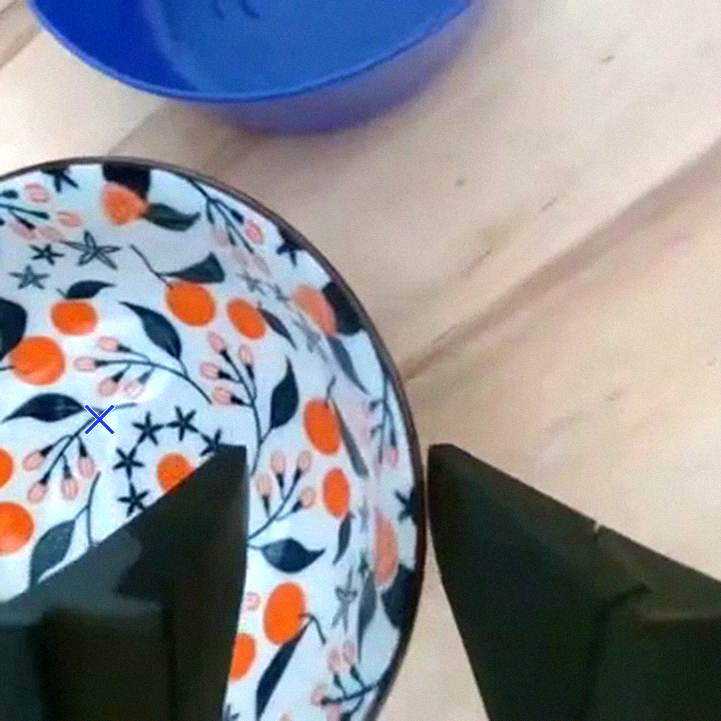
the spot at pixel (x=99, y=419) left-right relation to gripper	Left.
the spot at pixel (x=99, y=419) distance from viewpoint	6.0 inches.
